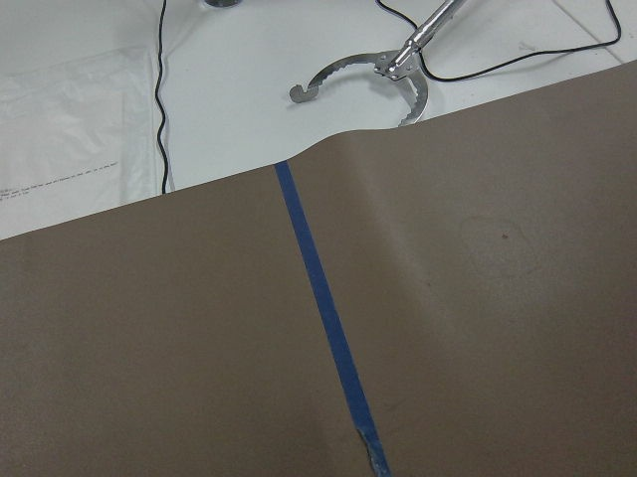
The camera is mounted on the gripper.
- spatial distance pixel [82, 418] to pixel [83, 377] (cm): 2.5
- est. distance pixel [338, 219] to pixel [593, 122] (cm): 20.2
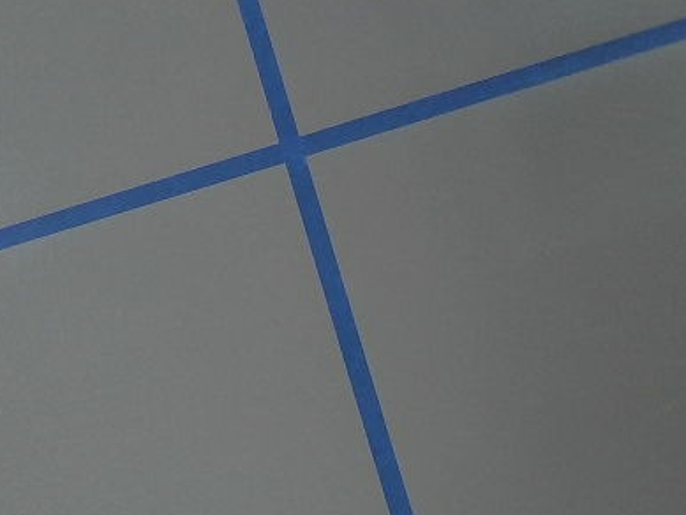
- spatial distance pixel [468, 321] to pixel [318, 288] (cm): 7.2
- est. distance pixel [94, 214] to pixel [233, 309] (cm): 8.3
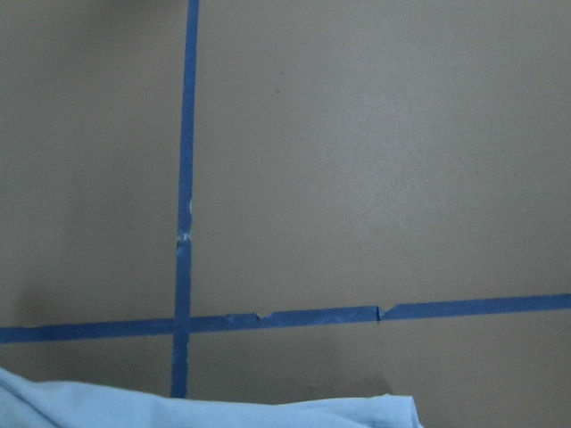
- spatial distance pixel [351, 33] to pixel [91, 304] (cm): 30.7
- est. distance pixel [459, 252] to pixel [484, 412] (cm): 9.9
